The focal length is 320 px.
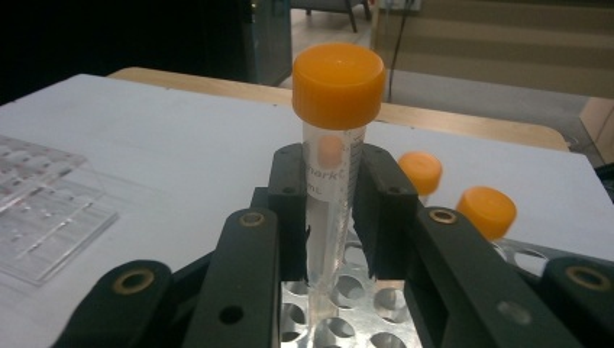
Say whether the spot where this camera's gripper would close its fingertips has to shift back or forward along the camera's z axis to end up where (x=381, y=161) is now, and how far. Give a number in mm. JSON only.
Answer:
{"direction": "back", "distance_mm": 24}

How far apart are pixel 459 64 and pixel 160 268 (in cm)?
160.6

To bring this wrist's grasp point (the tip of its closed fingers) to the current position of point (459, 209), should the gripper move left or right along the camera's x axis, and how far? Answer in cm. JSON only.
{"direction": "right", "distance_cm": 5.5}

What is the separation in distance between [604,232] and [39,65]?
3.903 ft

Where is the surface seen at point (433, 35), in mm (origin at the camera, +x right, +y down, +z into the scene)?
(556, -604, 1370)

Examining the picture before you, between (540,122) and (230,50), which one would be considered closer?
(230,50)

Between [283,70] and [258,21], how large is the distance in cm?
46.8

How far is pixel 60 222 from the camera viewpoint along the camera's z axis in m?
0.252

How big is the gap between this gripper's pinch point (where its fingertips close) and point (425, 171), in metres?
0.056

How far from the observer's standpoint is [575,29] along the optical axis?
118.1 cm

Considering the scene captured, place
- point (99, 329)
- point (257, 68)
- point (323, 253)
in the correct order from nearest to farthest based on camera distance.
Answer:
point (99, 329) < point (323, 253) < point (257, 68)

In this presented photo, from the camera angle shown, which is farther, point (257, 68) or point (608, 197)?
point (257, 68)

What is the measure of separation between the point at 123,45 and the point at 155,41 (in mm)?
154

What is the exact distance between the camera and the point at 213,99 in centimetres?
49.7

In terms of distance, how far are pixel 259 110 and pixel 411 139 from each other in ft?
0.715

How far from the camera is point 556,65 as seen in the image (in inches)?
49.86

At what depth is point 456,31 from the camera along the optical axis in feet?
4.361

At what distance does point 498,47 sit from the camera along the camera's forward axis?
1.310 m

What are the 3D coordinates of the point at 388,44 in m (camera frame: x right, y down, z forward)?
(0.382, -0.601, 1.457)

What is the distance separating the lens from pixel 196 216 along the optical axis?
0.299 m

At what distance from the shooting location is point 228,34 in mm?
1446

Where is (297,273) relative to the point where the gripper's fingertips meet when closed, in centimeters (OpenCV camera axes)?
(-1.1, 1.9, -3.1)

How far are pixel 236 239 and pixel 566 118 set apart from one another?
2336 millimetres

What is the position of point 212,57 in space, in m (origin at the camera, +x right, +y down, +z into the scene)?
(-0.440, -0.543, 1.463)

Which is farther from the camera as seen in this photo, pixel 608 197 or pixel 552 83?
pixel 552 83

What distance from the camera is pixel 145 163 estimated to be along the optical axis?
0.367 m

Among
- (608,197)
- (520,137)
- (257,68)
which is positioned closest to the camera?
(608,197)
